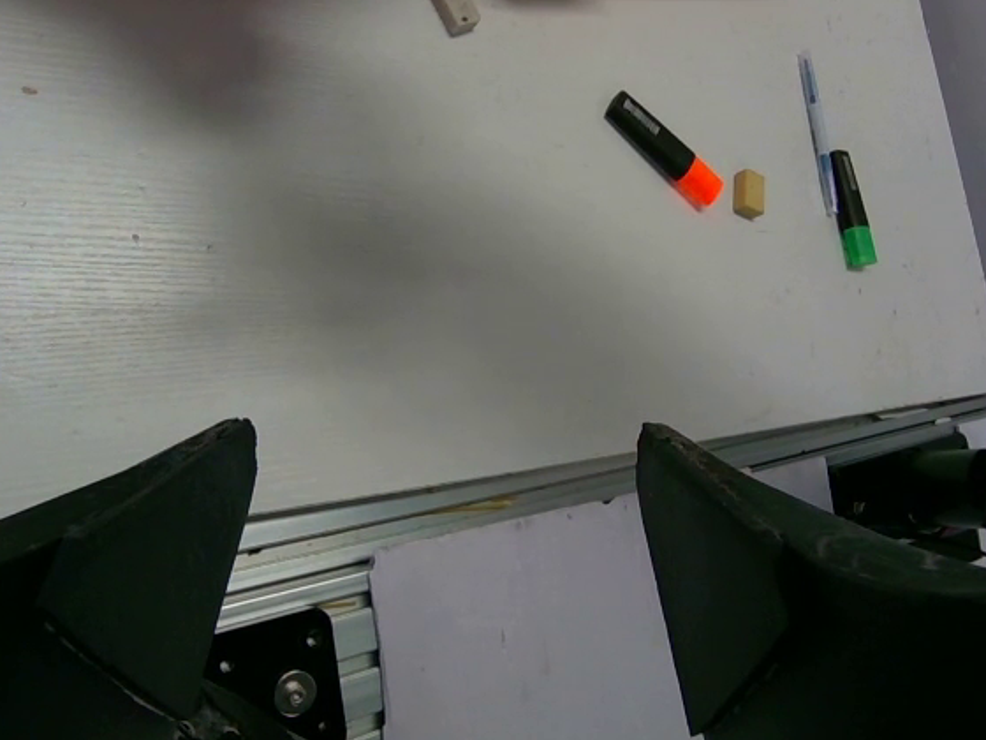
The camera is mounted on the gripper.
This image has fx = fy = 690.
How far must the arm move sideways so the gripper is aligned with the orange highlighter in cm? Roughly is fine. Tell me briefly.
Answer: 17 centimeters to the right to line up with the orange highlighter.
What's the forward offset of the orange highlighter from the fingertips along the tool axis in cm? Roughly is fine. Tell me briefly.
Answer: 34 centimeters along the approach axis.
